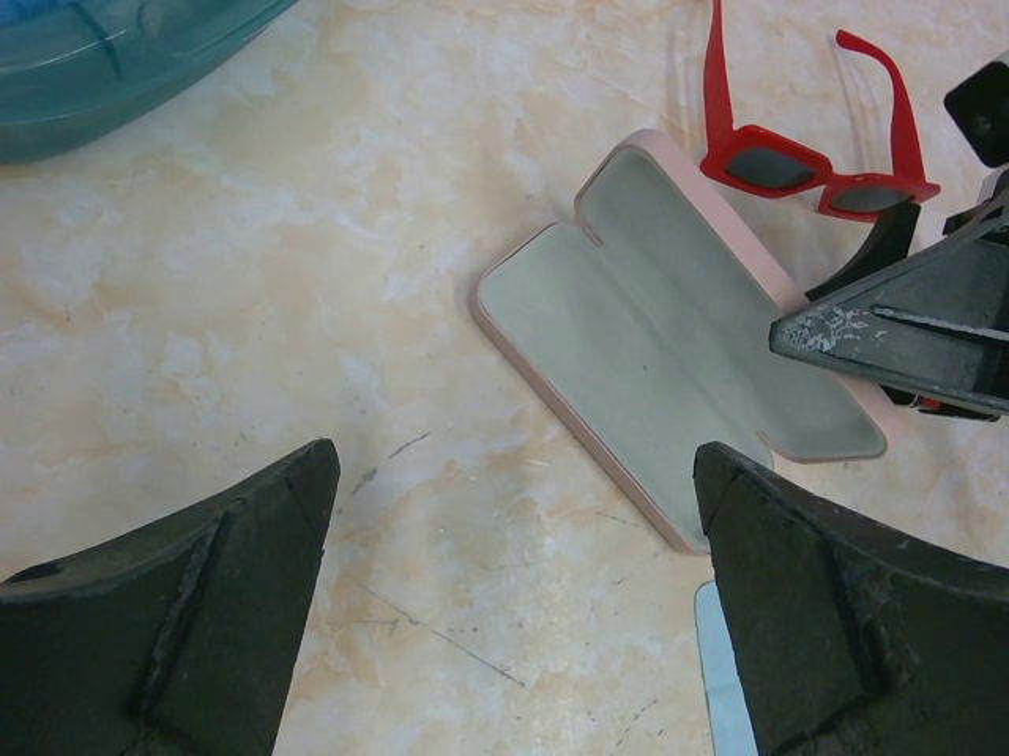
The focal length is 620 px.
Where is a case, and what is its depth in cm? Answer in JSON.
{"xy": [632, 314], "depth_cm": 30.6}
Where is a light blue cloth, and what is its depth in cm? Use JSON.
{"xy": [727, 704], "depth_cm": 27.0}
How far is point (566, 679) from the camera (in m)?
0.248
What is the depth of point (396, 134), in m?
0.286
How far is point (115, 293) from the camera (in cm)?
22.6
